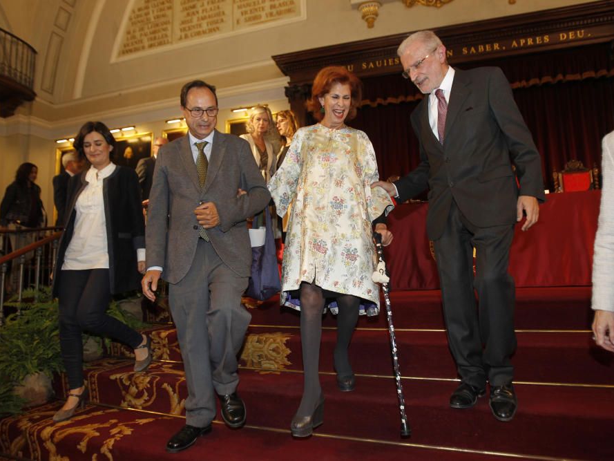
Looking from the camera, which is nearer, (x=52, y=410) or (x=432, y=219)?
(x=432, y=219)

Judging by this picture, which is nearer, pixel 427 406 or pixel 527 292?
pixel 427 406

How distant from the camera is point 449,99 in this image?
94.9 inches

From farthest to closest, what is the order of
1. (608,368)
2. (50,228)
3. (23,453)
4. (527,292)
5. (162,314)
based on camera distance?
(50,228), (162,314), (527,292), (23,453), (608,368)

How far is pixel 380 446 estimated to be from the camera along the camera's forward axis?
92.4 inches

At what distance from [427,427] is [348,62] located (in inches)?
289

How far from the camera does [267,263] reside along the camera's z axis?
2.64 m

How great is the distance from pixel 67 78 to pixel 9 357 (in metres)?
9.16

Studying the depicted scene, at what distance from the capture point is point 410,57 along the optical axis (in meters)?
2.47

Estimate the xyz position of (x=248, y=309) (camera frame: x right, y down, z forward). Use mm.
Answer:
(-491, 666, 4081)

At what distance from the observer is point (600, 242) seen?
1.47m

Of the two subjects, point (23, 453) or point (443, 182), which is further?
point (23, 453)

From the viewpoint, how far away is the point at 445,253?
2427mm

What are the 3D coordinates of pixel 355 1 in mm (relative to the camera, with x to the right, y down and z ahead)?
(862, -4073, 8580)

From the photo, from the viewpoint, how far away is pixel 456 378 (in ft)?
9.35

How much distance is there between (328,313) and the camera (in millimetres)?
3597

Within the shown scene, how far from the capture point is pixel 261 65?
927cm

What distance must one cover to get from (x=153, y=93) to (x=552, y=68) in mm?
7558

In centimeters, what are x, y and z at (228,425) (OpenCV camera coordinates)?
(-41, 101, 250)

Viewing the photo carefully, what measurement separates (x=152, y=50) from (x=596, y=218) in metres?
9.17

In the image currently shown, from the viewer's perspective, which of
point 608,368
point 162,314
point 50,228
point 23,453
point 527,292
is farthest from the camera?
point 50,228

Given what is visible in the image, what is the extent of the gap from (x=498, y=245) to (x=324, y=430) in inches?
51.5

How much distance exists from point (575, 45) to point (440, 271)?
687cm
